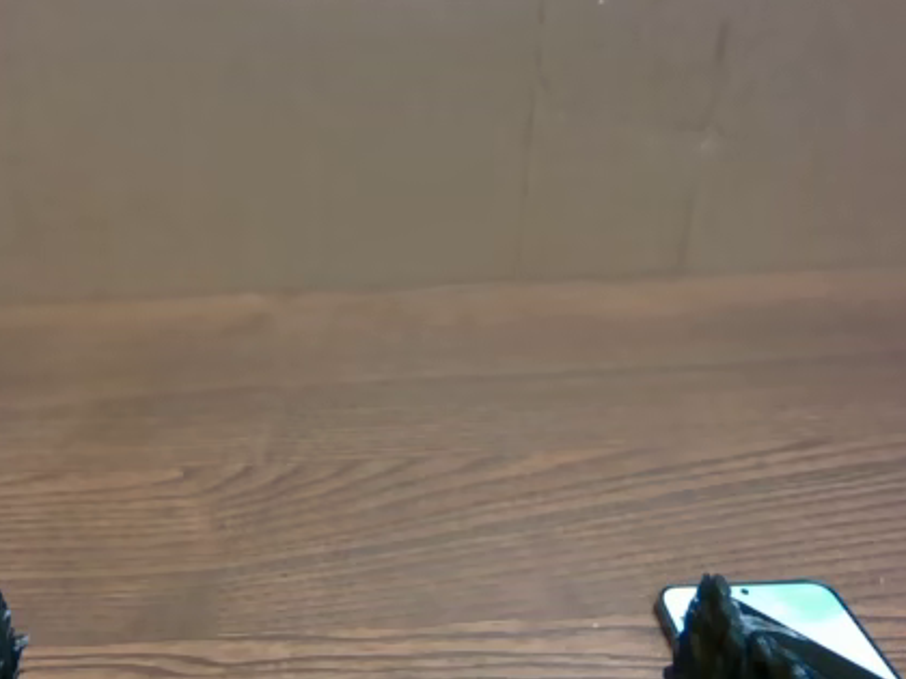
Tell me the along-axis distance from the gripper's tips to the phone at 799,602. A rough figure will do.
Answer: 15 centimetres
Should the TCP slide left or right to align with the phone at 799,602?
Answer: right
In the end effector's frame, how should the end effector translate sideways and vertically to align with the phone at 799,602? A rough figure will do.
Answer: 19 centimetres right; 14 centimetres down
